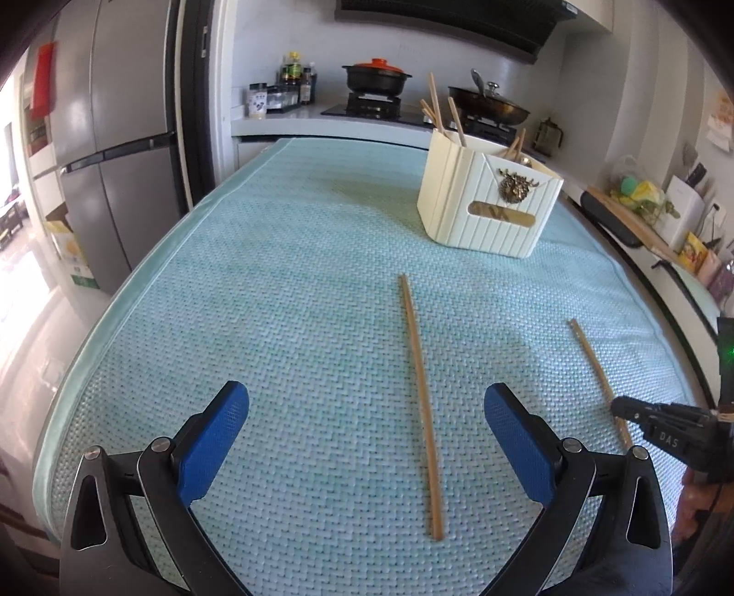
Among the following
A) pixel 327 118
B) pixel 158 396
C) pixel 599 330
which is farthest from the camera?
pixel 327 118

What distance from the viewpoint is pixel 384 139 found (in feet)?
2.176

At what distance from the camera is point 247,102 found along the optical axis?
658mm

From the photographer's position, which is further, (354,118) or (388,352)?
(354,118)

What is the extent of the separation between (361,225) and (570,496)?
33.9 cm

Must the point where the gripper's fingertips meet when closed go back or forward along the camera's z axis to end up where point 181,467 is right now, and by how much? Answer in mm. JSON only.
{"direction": "back", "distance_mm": 75}

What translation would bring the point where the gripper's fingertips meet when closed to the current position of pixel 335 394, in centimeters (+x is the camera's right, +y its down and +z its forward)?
(-1.9, 2.6, 5.1)

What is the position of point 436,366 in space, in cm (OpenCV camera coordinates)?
(5.4, 4.7, 20.6)

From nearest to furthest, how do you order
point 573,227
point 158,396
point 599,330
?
point 158,396 < point 599,330 < point 573,227

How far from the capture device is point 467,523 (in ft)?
0.396

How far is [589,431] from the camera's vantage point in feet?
0.543

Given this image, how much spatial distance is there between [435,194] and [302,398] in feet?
0.892

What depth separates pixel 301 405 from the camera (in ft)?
0.565

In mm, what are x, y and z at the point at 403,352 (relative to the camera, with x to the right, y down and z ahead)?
(29, 37, 213)

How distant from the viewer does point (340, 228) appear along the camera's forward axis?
0.335 m

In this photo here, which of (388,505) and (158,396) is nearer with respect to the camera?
(388,505)

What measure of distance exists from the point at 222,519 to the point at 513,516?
0.567 ft

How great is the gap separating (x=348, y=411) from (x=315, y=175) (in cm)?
41.5

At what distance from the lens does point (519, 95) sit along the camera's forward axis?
907 mm

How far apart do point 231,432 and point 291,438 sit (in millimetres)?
74

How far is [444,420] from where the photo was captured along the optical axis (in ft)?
0.571

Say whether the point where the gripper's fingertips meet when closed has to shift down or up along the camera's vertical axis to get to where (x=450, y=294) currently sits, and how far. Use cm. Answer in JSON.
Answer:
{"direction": "up", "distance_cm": 4.4}

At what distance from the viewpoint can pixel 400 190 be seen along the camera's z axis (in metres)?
0.448

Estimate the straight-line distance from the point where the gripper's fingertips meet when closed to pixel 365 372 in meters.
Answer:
0.067

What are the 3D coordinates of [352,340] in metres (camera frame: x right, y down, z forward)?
(-0.010, 0.028, 0.216)

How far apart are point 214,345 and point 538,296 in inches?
12.95

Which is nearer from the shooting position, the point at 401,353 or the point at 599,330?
the point at 401,353
